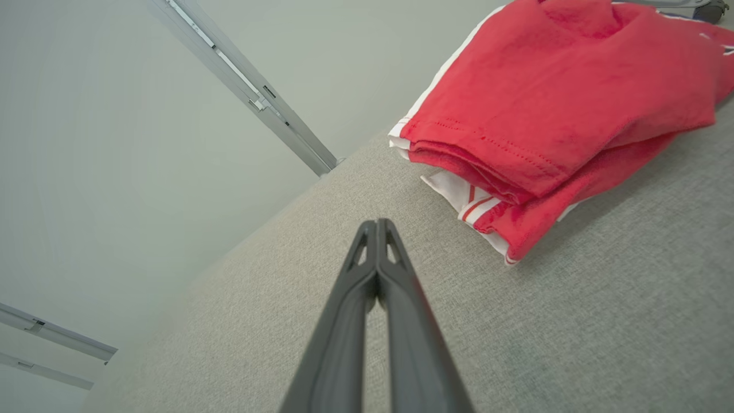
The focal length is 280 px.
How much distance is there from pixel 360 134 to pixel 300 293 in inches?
22.83

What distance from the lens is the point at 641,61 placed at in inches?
5.78

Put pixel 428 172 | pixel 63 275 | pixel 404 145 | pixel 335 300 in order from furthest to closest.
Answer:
pixel 63 275 > pixel 428 172 > pixel 404 145 > pixel 335 300

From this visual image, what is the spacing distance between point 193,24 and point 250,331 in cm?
62.8

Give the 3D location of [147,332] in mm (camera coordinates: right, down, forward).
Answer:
(-403, 232, 500)

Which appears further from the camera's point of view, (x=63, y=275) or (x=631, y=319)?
(x=63, y=275)

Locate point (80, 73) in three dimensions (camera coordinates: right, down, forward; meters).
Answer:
(-0.598, -0.277, 0.552)

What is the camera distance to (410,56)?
0.700 metres

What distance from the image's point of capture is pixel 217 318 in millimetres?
347

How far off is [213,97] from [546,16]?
26.54 inches

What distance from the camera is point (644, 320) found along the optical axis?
4.81 inches

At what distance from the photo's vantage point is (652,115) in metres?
0.137

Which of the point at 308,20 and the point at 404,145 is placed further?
the point at 308,20

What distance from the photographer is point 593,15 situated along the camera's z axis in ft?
0.598

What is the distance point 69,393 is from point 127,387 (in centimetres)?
73.1

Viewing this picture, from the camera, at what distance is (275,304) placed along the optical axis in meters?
0.289

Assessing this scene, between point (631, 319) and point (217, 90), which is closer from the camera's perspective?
point (631, 319)

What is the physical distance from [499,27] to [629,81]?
9.5 centimetres

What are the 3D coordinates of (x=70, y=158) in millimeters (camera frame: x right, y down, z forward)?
(-693, -113, 625)

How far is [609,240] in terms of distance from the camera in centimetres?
14.9

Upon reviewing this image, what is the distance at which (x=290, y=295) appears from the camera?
283mm

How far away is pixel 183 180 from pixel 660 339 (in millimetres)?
868

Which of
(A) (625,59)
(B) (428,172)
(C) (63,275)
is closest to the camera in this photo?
(A) (625,59)
